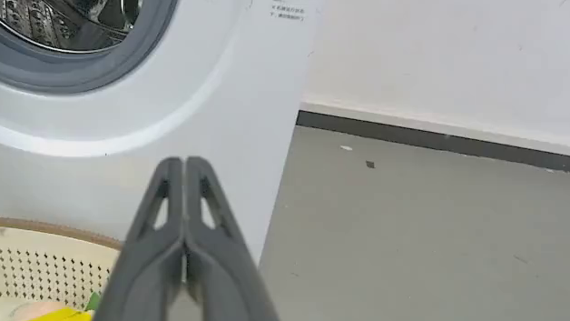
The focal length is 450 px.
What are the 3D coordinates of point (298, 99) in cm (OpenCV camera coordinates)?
(1.1, -5.9, 45.2)

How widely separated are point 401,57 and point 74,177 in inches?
27.41

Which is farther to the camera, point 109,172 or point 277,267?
point 277,267

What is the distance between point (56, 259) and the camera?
1.805 ft

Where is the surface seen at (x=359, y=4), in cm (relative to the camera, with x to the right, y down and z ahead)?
(13.9, -29.9, 90.4)

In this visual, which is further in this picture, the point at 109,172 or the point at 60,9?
the point at 60,9

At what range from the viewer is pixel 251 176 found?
514 mm

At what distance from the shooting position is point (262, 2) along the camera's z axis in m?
0.39

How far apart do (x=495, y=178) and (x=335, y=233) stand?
0.42 metres

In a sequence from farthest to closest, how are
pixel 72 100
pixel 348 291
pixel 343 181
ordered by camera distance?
pixel 343 181 → pixel 348 291 → pixel 72 100

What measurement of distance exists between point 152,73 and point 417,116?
724 mm

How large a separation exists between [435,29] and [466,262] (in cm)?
43.0

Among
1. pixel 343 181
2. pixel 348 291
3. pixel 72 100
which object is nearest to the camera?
pixel 72 100

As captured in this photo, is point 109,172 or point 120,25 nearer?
point 109,172

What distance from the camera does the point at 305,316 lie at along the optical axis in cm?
69.3

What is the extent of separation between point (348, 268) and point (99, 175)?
444 millimetres

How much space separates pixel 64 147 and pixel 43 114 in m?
0.05

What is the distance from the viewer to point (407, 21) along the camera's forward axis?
924 mm

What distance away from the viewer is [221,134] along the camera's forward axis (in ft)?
1.58

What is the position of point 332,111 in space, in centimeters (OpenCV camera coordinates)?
(10.0, -10.9, 104.4)

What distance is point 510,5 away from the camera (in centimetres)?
90.4

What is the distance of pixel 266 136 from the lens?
48.1cm

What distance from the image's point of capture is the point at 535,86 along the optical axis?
1001 mm
